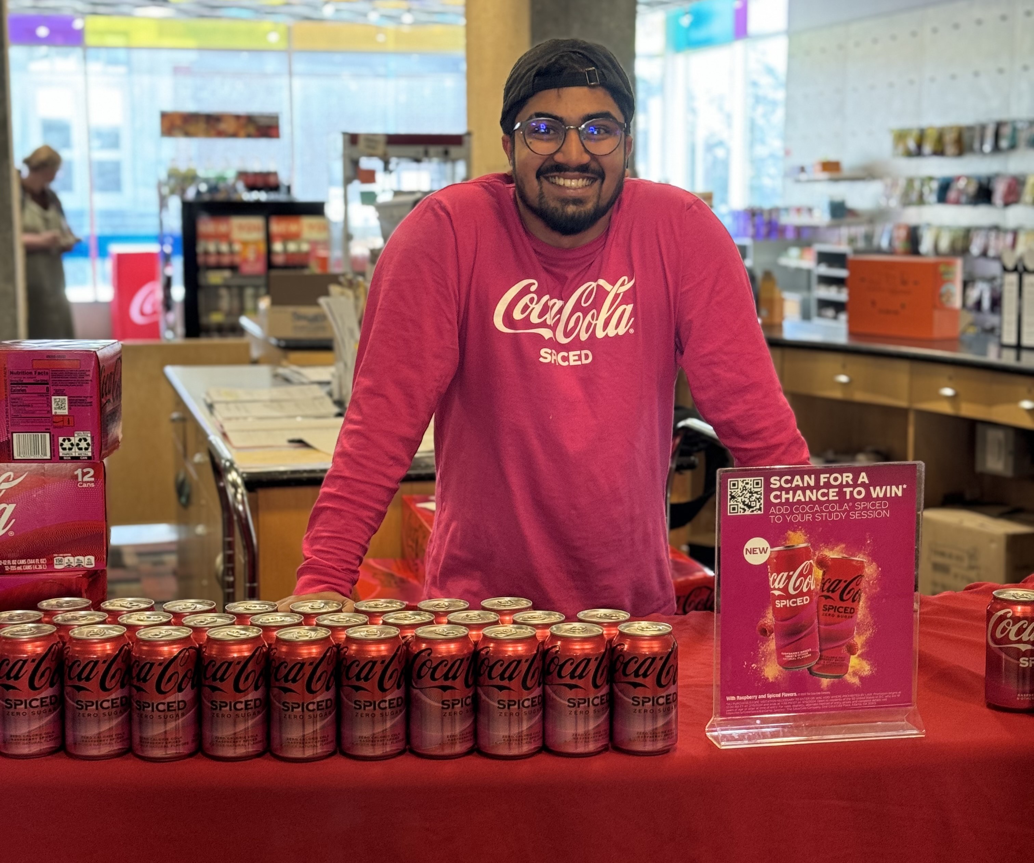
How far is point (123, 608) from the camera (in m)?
1.711
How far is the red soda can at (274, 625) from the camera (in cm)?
155.3
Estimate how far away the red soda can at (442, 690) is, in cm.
145.2
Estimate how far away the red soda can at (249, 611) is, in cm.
165.7
